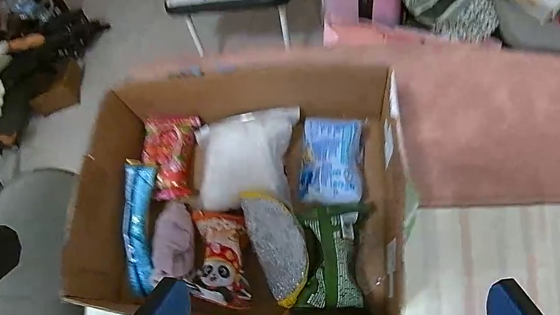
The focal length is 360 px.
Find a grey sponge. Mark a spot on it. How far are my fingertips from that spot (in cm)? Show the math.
Where the fingertips would meet: at (337, 277), depth ~ 12.9 cm
Grey sponge: at (276, 249), depth ~ 33.0 cm
Ahead = object depth - fingertip depth = 33.0 - 12.9 = 20.1 cm
Right of the fingertips ~ -5.6 cm
Down from the fingertips ~ 3.0 cm
Total distance = sqrt(ahead**2 + right**2 + down**2) = sqrt(20.1**2 + (-5.6)**2 + 3.0**2) = 21.1 cm
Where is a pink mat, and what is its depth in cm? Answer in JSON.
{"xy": [544, 127], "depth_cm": 42.4}
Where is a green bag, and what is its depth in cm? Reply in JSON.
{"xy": [334, 261], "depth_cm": 32.0}
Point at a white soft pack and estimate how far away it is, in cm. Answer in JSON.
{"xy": [241, 162], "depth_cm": 36.3}
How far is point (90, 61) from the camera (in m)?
1.459
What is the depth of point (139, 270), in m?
0.350
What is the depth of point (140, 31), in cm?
149.6
